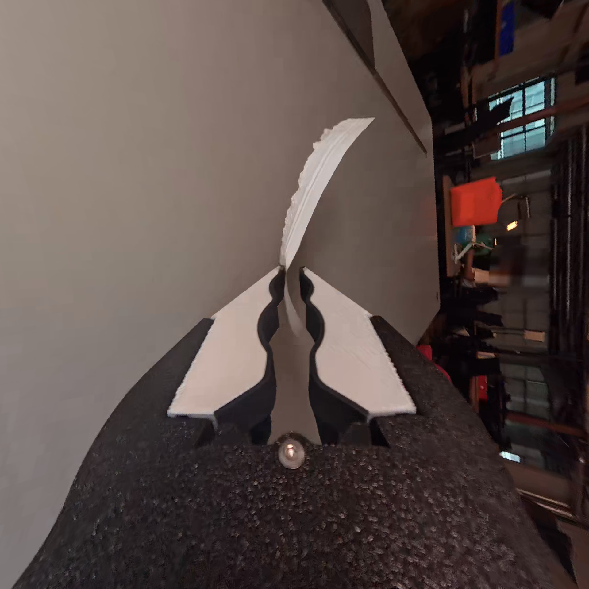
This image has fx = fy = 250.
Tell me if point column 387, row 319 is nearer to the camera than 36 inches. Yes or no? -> Yes
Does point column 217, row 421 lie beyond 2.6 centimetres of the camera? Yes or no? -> Yes
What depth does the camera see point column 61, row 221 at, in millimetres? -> 111 millimetres
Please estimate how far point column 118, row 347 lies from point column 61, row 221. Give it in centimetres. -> 6.4 centimetres
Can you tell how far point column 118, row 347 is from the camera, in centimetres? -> 12.8 centimetres
